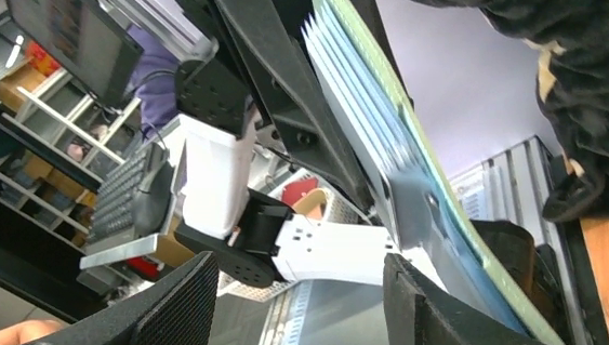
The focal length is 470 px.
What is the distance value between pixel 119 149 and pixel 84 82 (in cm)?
370.5

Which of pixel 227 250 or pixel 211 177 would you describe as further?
pixel 227 250

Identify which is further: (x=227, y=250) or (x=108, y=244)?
(x=108, y=244)

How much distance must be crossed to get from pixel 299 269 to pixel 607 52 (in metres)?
0.353

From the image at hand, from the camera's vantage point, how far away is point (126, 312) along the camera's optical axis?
0.310ft

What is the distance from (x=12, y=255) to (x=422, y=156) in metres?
4.440

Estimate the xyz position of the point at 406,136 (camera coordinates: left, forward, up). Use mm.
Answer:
(-27, 122, 9)

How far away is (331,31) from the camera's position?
0.461 ft

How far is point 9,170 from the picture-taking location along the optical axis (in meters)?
4.186

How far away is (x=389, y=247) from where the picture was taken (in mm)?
466

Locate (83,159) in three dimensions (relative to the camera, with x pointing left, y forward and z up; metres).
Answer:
(1.939, 4.164, 0.108)

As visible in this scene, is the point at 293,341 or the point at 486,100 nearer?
the point at 486,100

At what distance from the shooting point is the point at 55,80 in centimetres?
392.1

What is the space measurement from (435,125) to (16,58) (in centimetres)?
437.8

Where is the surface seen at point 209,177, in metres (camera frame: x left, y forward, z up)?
(0.089, 0.441, -0.006)

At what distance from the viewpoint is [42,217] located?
14.101 feet

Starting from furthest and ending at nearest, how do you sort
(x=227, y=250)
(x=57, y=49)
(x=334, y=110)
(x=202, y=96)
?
(x=57, y=49)
(x=227, y=250)
(x=202, y=96)
(x=334, y=110)

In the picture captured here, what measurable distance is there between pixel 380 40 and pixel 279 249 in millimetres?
350

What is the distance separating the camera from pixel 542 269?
19.96 inches

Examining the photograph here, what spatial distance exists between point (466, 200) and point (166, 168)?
444 millimetres

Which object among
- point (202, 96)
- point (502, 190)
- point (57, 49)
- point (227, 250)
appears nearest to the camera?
point (202, 96)

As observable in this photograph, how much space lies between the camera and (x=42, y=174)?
13.916 ft

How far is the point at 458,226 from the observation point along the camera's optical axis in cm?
11.1
